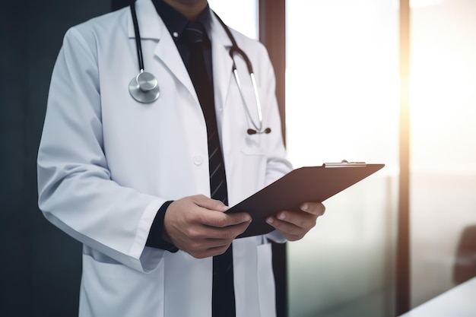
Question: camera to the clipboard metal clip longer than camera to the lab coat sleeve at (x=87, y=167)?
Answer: No.

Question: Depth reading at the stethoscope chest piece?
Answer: Around 41.1 inches.

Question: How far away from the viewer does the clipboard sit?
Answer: Around 34.0 inches.

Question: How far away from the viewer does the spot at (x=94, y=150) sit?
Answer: Around 39.8 inches.

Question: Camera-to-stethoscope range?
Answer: Around 41.5 inches.

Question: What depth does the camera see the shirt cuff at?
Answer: Around 36.9 inches.

